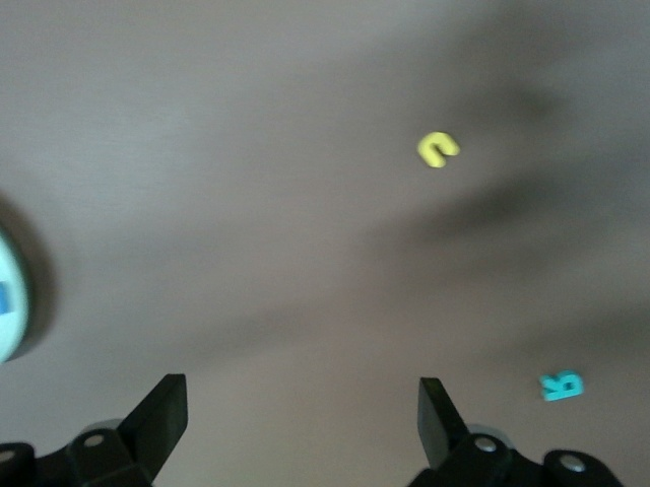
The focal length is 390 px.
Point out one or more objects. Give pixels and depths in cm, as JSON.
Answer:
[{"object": "yellow letter", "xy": [438, 149], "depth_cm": 31.8}, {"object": "teal letter", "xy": [562, 386], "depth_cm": 37.6}]

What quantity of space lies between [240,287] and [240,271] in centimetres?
1.6

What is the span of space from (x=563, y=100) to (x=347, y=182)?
18.1 cm

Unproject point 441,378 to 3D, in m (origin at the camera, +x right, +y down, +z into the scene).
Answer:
(0.111, 0.129, 0.385)

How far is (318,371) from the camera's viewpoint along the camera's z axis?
0.39 meters

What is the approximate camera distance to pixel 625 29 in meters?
0.29

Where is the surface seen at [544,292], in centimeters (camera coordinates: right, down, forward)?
(19.7, 4.1, 35.6)

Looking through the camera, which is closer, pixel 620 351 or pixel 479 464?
pixel 479 464

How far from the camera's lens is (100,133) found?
32.2 centimetres

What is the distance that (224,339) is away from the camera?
0.38 metres

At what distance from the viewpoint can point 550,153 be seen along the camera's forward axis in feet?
1.05

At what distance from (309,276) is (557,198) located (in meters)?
0.22

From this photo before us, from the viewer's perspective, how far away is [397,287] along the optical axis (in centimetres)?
35.7

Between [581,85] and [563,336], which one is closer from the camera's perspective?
[581,85]

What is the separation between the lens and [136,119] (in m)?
0.32

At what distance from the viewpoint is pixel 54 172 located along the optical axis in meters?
0.33

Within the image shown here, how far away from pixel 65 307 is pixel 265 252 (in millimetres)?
202

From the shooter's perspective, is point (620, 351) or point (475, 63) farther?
point (620, 351)
